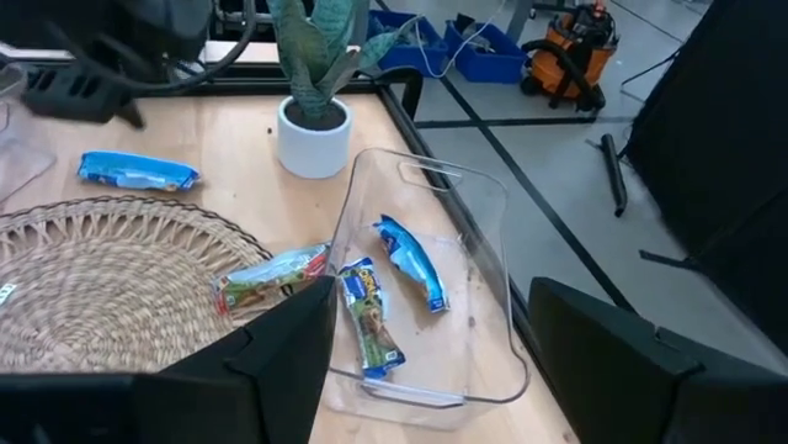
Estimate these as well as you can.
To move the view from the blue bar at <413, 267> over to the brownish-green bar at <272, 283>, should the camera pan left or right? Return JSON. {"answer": "left"}
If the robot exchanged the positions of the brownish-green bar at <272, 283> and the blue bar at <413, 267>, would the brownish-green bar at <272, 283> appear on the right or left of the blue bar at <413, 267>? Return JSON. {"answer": "right"}
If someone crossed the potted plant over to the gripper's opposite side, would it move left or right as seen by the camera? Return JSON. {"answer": "right"}
